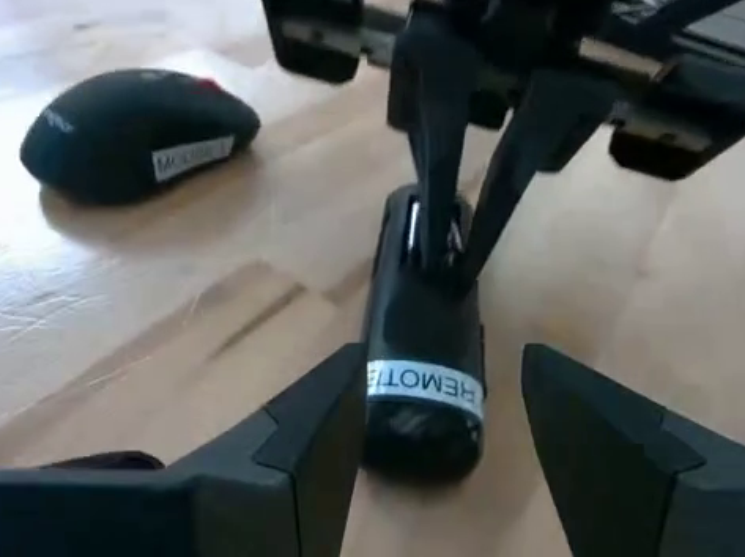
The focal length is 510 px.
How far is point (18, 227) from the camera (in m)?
0.20
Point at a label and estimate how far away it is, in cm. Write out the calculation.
Location: (177, 158)
Opposite edges: (154, 167), (231, 148)
Size in pixels = sqrt((231 - 154)^2 + (167 - 148)^2) = 79 px
Actual size ≈ 3.7 cm
Distance = focal length * actual size / size in pixels = 510 * 3.7 / 79 = 23.9 cm
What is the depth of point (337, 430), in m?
0.08
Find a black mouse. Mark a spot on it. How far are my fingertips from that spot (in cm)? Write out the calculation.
Where the fingertips would meet: at (443, 367), depth ≈ 11.0 cm
Black mouse: at (142, 125), depth ≈ 21.0 cm
Forward = object depth - fingertip depth = 21.0 - 11.0 = 10.0 cm
Right of the fingertips ≈ -11.5 cm
Down from the fingertips ≈ -8.2 cm
Straight-line distance = sqrt(forward^2 + right^2 + down^2) = sqrt(10.0^2 + (-11.5)^2 + (-8.2)^2) = 17.3 cm
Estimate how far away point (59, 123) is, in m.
0.20
